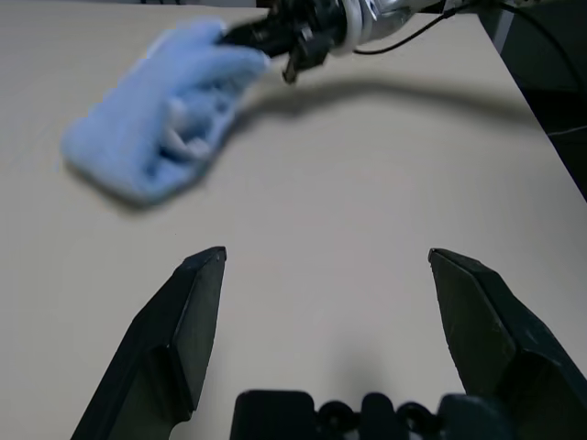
### From this vantage point, how far off is pixel <120, 357>? (Unit: mm) Return JSON.
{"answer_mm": 71}

### For this photo, is pixel <88, 184> or pixel <554, 383> closer to the camera? Return JSON.
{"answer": "pixel <554, 383>"}

### what is distance of the towel at <156, 127> to the camera
(Unit: mm) Return JSON.
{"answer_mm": 262}

### Can you tell how far pixel <101, 138> is from the camera? (Unit: mm) Return JSON.
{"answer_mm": 271}

### Give me the range from the camera to pixel <132, 401>. (Unit: mm) Return JSON.
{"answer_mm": 66}

### how far is pixel <120, 357> from pixel <554, 383> in real life
(Unit: mm) Return JSON.
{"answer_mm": 84}

### What's the depth to pixel <102, 138>? (Unit: mm) Return JSON.
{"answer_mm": 271}

